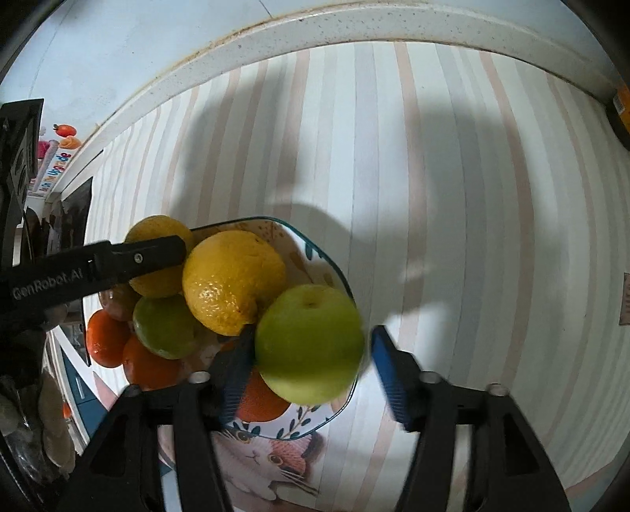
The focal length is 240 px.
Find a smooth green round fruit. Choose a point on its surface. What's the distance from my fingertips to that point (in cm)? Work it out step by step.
Where the fingertips would meet: pixel (315, 335), depth ~ 12.9 cm
Smooth green round fruit: pixel (309, 336), depth ~ 9.9 cm
Forward = object depth - fingertip depth = 9.9 - 12.9 = -3.0 cm
Right of the fingertips ~ -0.3 cm
Down from the fingertips ~ -0.8 cm
Total distance = sqrt(forward**2 + right**2 + down**2) = sqrt((-3.0)**2 + (-0.3)**2 + (-0.8)**2) = 3.1 cm
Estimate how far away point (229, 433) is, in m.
0.193
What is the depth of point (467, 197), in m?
0.134
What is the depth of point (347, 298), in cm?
11.5
